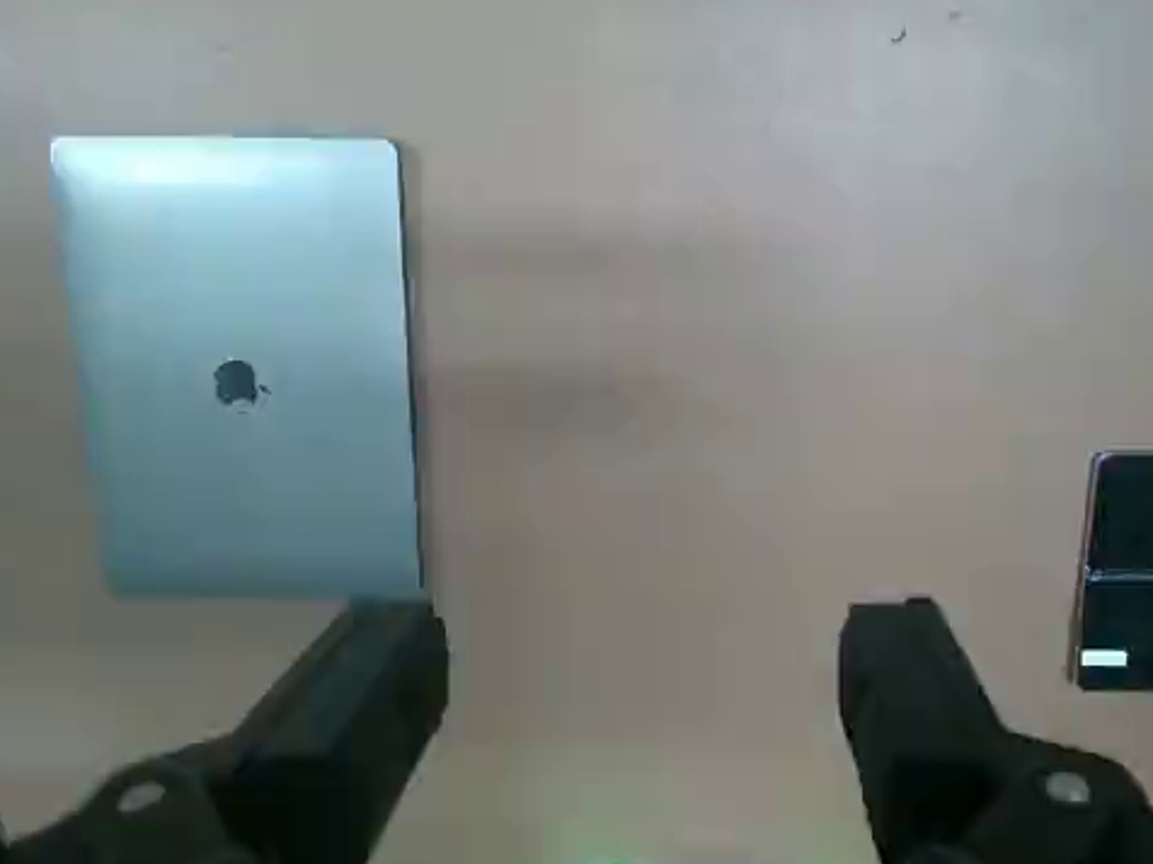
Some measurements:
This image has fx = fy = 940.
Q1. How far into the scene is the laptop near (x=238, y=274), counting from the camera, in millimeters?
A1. roughly 583 mm

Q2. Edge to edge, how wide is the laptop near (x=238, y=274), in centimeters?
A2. roughly 21.4 cm

